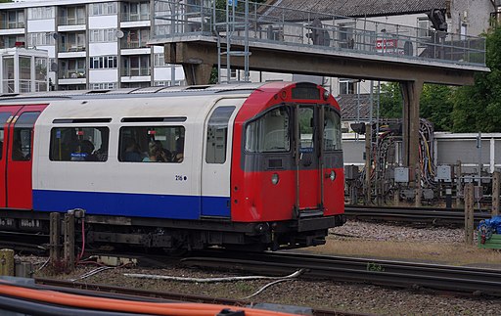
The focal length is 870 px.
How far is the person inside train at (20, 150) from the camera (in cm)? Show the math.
Edge pixels: (18, 140), (18, 161)
Physical size ~ 39.1 cm
Size in the image = 161 - 140 = 21 px
Distance = focal length * physical size / size in the image = 870 * 39.1 / 21 = 1619.9 cm
